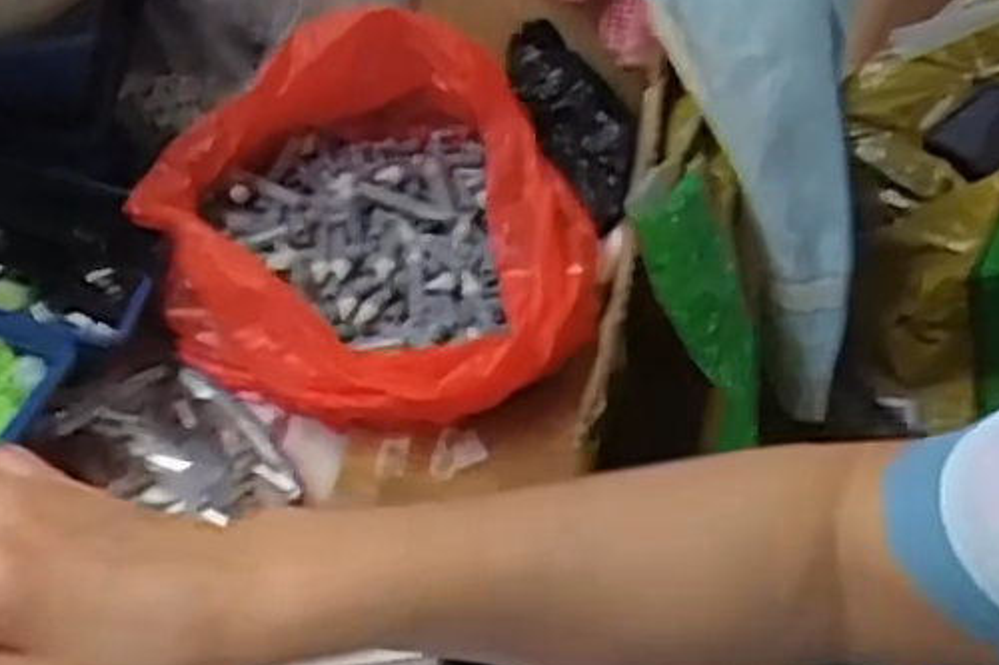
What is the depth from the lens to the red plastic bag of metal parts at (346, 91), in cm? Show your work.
Edges: (129, 215), (590, 215)
Actual size across the line of sight: about 24.0 cm
Size in the image = 590 - 129 = 461 px
Focal length: about 1160 px
Depth = focal length * actual size / size in the image = 1160 * 24.0 / 461 = 60.4 cm
